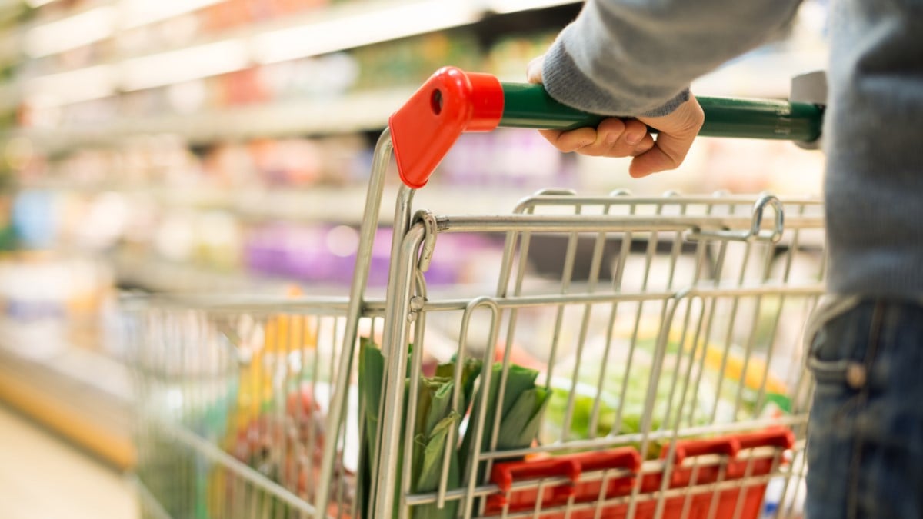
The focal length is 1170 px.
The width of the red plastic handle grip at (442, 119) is 54 mm.
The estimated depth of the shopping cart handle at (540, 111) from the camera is 1023 mm.
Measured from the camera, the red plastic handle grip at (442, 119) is 1002 mm away.
